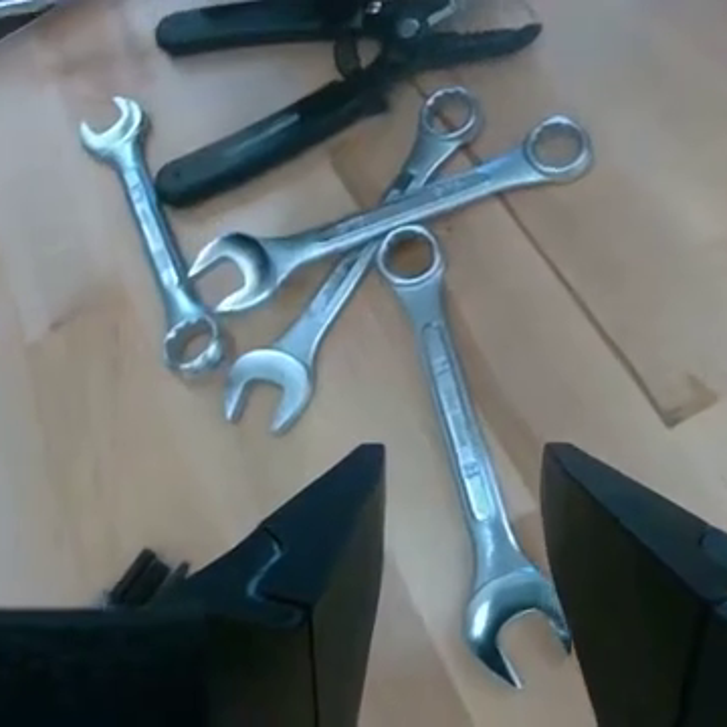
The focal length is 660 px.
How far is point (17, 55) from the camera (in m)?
0.305
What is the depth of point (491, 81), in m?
0.249
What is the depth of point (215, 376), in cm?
22.1
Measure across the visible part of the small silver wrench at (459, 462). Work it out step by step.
True size ≈ 12.5 cm
Endpoints: (384, 240), (512, 619)
Size in pixels = √((512 - 384)² + (619 - 240)²) = 400 px
